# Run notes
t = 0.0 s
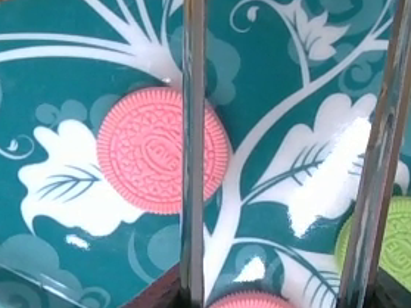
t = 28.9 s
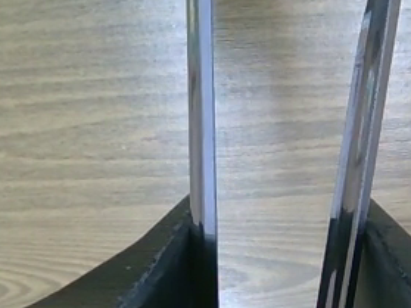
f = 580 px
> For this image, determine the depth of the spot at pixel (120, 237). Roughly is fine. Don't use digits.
Two hundred sixty-one millimetres
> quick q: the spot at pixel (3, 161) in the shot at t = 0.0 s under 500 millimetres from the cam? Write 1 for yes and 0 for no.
1
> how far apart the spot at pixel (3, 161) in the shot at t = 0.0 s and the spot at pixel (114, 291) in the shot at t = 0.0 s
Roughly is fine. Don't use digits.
Sixty-three millimetres
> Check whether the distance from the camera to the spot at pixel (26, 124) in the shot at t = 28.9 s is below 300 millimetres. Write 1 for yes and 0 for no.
1
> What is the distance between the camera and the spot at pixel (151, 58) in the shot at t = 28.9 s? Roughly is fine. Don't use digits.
Two hundred thirty-one millimetres
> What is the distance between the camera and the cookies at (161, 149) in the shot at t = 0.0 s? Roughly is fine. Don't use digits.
One hundred ninety-nine millimetres
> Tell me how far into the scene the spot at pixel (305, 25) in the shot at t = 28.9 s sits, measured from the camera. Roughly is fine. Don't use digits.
Two hundred twenty millimetres
